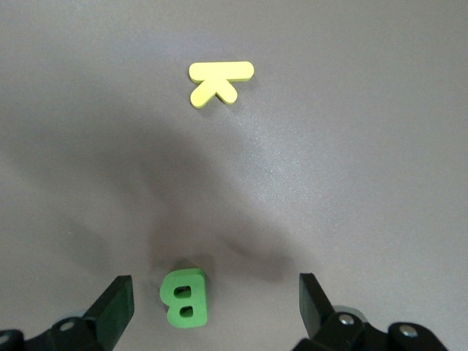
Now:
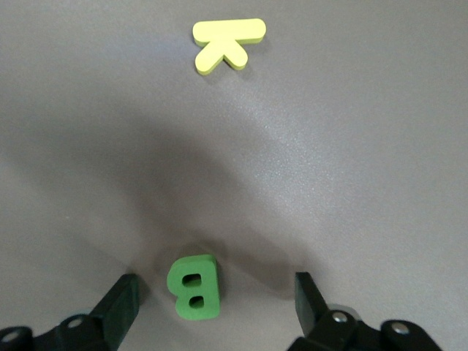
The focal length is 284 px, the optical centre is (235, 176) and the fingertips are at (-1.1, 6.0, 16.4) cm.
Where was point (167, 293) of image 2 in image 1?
[160, 303]
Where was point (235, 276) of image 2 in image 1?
[223, 287]
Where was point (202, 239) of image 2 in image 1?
[192, 254]
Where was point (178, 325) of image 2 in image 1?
[169, 333]
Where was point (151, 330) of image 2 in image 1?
[144, 336]
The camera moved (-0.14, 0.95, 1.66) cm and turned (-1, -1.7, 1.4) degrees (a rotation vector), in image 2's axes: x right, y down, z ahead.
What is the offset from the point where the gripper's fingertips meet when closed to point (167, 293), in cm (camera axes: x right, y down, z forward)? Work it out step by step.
In image 1: (160, 303)
Lens distortion: small
With the camera's turn undone = (160, 303) rotated by (1, 1.7, -1.4) degrees = (172, 298)
Parallax in x = 172 − 167 = 5 px, too small to triangulate
Depth ≈ 14.6 cm
Right of the camera = (x − centre x) × depth ÷ focal length = (167 − 235) × 14.6 ÷ 284 = -3.5 cm
Down from the camera = (y − centre y) × depth ÷ focal length = (293 − 176) × 14.6 ÷ 284 = 6.0 cm
From the fingertips = (right, down, depth) − fingertips = (-3.5, 6.0, 14.6) − (-1.1, 6.0, 16.4) = (-2.4, 0.0, -1.8) cm
If I closed now, would that point be between the fingertips? maybe
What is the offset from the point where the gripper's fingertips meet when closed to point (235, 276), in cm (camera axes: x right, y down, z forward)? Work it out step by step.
In image 1: (223, 287)
Lens distortion: small
With the camera's turn undone = (223, 287) rotated by (1, 1.7, -1.4) degrees = (234, 281)
Parallax in y = 281 − 276 = 5 px, too small to triangulate
Depth ≈ 14.7 cm
Right of the camera = (x − centre x) × depth ÷ focal length = (235 − 235) × 14.7 ÷ 284 = 0.0 cm
Down from the camera = (y − centre y) × depth ÷ focal length = (276 − 176) × 14.7 ÷ 284 = 5.2 cm
From the fingertips = (right, down, depth) − fingertips = (0.0, 5.2, 14.7) − (-1.1, 6.0, 16.4) = (1.1, -0.8, -1.7) cm
If I closed now, would that point be between the fingertips? yes
